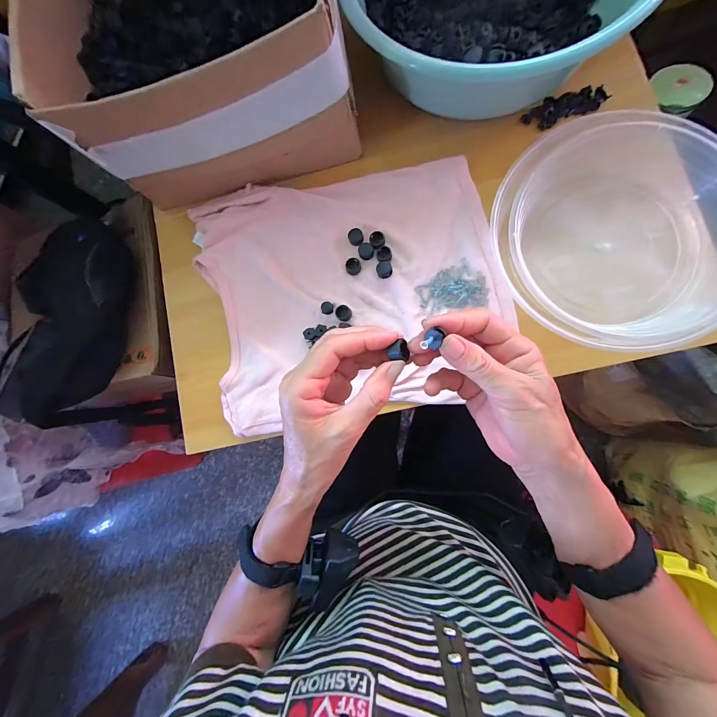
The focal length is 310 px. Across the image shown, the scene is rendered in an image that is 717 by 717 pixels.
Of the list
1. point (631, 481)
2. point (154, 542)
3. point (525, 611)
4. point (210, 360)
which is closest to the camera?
point (525, 611)

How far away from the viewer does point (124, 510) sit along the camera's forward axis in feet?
2.985

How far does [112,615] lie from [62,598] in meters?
0.203

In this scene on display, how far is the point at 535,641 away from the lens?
22.7 centimetres

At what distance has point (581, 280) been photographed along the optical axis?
331 millimetres

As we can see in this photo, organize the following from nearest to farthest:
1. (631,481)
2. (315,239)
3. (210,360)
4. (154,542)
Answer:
(315,239) → (210,360) → (631,481) → (154,542)

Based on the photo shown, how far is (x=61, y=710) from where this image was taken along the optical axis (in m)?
0.839

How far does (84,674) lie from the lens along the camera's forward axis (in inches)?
33.57

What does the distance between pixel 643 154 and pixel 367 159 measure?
27.9 centimetres

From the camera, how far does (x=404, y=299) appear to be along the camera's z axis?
0.340 metres

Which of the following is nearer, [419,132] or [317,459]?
[317,459]

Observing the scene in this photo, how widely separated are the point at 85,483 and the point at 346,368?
690mm

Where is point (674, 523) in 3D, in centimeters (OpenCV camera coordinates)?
(55.8, 29.2, 54.7)

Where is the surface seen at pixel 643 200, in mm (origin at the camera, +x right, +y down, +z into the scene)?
(291, -162, 316)

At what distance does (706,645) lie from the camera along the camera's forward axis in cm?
22.5

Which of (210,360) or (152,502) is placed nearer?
(210,360)

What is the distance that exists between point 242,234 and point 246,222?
0.016 metres

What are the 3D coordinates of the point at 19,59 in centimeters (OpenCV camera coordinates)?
(-28.4, -25.0, 25.9)

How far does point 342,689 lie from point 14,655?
1.296 m

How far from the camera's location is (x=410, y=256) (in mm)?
345

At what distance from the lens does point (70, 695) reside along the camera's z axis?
844mm

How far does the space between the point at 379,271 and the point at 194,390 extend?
10.50 inches
